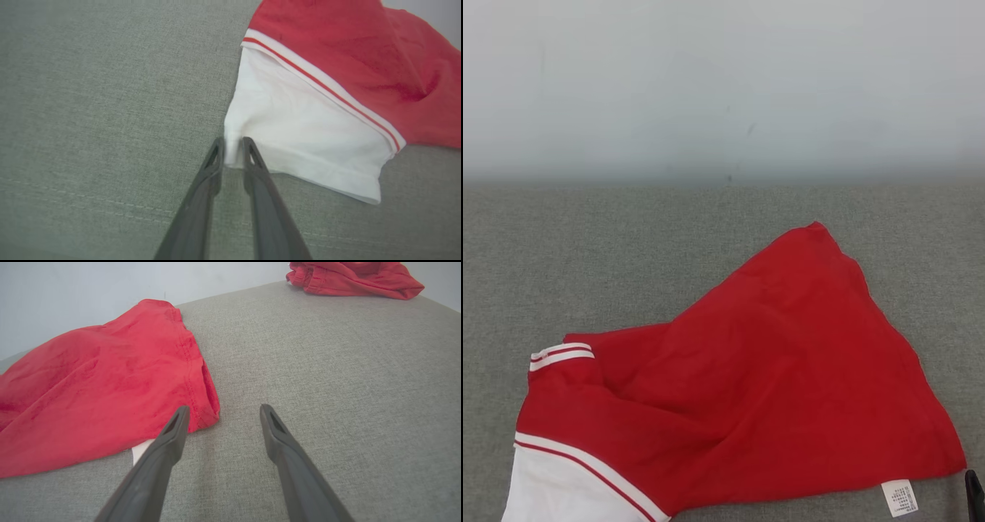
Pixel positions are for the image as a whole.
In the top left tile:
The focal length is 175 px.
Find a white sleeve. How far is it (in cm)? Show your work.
Pixel: (306, 123)
Edge pixels: (230, 103), (389, 144)
Span in pixels = √((389 - 230)² + (144 - 103)²) = 164 px
Real span ≈ 13.8 cm
Distance = focal length · real span / span in pixels = 175 · 13.8 / 164 = 14.7 cm
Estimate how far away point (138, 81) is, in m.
0.142
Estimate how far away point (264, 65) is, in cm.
16.2
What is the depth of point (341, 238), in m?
0.121
